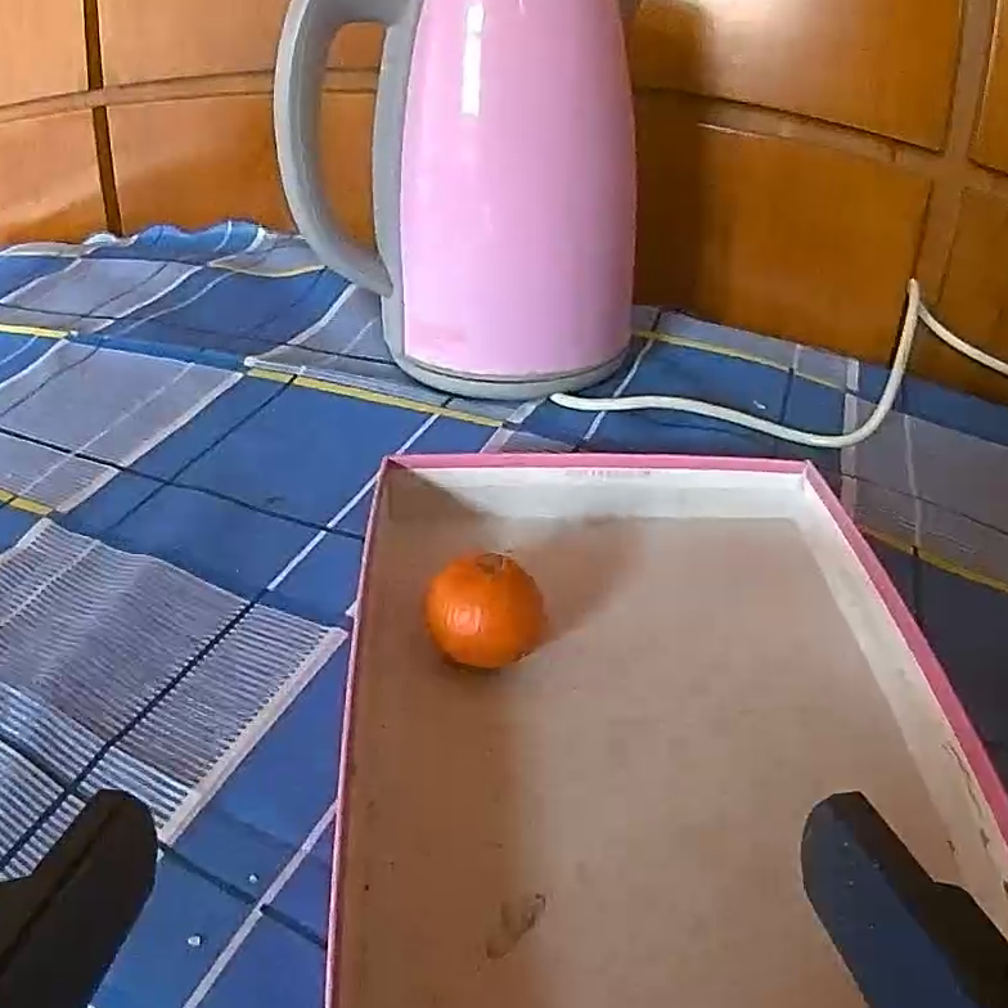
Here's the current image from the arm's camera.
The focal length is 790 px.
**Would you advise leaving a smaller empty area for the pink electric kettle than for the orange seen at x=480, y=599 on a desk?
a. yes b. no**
b

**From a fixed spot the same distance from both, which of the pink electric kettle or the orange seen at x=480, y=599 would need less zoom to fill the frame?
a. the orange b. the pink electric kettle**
b

